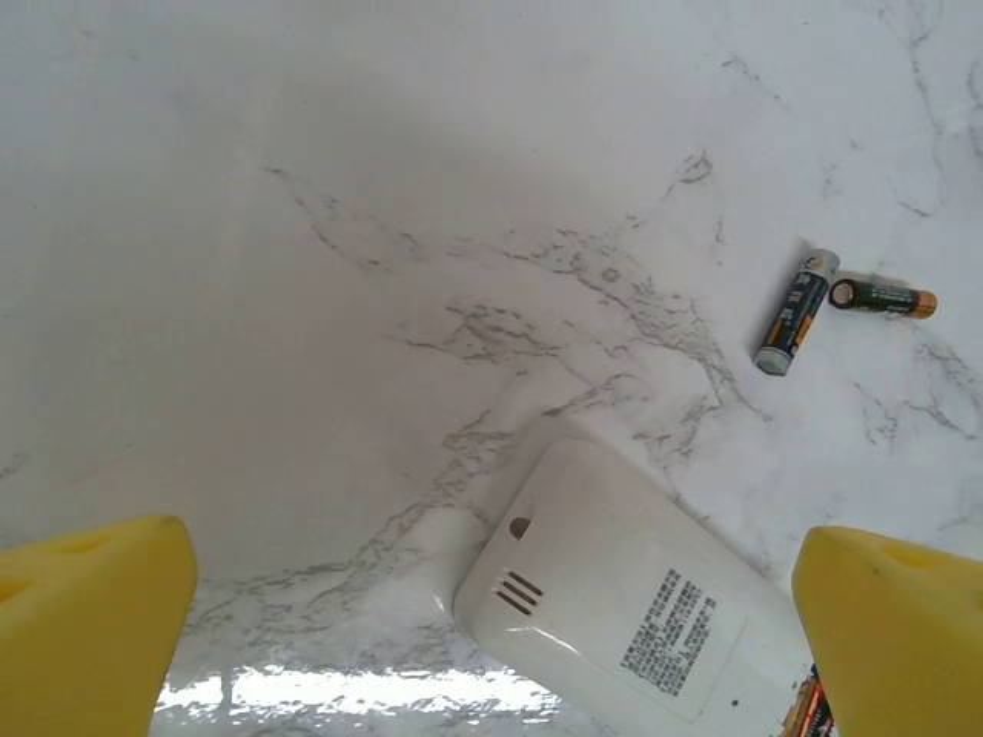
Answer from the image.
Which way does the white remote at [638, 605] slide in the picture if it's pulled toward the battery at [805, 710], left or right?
Right.
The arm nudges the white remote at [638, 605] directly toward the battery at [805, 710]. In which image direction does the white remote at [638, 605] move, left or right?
Right.
